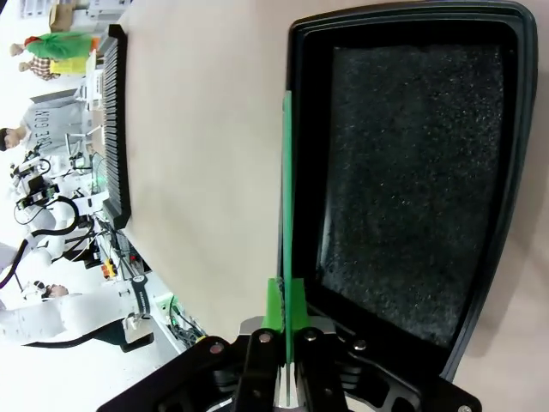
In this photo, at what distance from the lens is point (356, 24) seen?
13.5 centimetres

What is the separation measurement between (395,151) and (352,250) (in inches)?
2.63

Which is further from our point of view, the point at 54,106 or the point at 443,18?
the point at 54,106

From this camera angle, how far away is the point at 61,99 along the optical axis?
6.822ft

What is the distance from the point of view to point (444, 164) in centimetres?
13.2

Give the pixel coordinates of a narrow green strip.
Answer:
[287, 197]

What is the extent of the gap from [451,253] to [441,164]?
4.4cm

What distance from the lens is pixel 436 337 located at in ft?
0.480

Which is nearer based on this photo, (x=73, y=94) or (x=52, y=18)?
(x=73, y=94)

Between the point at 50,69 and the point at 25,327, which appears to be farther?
the point at 50,69

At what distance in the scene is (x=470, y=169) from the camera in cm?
12.2

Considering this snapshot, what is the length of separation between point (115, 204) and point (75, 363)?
324.9 centimetres

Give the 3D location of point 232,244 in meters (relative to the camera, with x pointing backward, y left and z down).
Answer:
(-0.328, 0.046, 0.033)

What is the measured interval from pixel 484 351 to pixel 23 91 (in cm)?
564.6

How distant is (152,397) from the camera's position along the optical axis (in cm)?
7.8

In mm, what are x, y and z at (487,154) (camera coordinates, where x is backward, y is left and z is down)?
(-114, -95, -26)

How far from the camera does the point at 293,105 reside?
180 millimetres

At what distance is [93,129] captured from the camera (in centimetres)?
206.0
